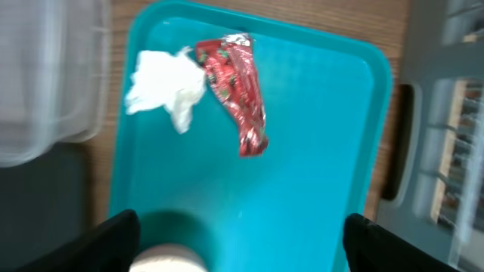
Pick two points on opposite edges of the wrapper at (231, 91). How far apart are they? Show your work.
Real size ~ 13.2 cm
Opposite edges: (222, 39), (243, 156)
Apparent size = sqrt((243 - 222)**2 + (156 - 39)**2) = 119 px
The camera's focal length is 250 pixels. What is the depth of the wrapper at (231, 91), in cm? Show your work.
Depth = focal length * real size / apparent size = 250 * 13.2 / 119 = 27.7 cm
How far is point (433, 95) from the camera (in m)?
0.270
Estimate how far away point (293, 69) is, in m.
0.290
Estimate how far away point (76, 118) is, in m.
0.261
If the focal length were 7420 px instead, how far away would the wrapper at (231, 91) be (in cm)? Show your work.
Depth = focal length * real size / apparent size = 7420 * 13.2 / 119 = 823.1 cm
